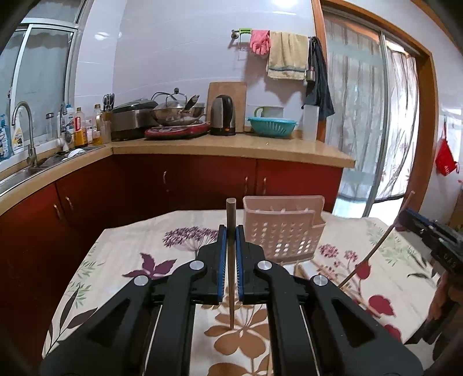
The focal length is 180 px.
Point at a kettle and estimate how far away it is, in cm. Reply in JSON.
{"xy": [222, 110], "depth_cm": 89.1}
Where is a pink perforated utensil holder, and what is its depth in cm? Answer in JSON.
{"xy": [286, 225], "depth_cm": 33.1}
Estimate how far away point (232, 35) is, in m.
0.911
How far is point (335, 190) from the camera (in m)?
0.682
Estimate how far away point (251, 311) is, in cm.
26.7
